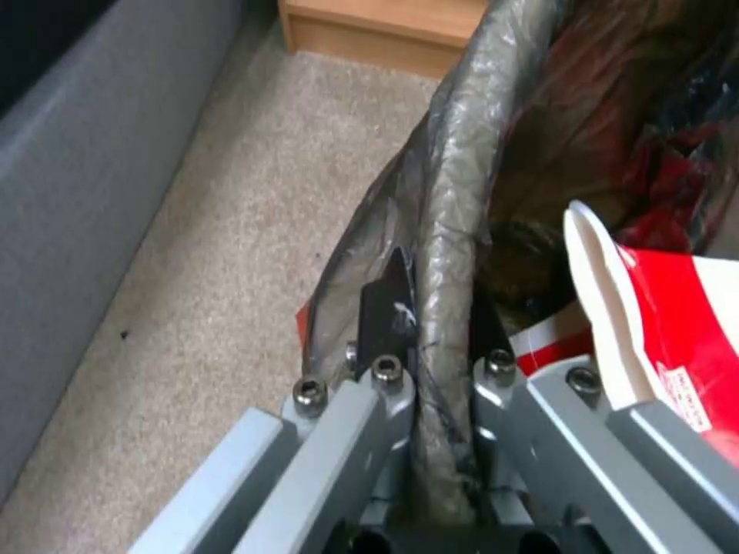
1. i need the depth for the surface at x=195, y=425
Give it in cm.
Roughly 40.0 centimeters from the viewpoint.
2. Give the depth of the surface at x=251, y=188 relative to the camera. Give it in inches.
Close to 20.9 inches.
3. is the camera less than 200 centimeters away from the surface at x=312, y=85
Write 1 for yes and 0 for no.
1
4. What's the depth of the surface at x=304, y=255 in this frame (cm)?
I'd estimate 48.5 centimeters.
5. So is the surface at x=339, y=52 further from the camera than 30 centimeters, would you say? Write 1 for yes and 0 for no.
1
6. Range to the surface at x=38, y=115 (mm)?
The surface at x=38, y=115 sits about 328 millimeters away.
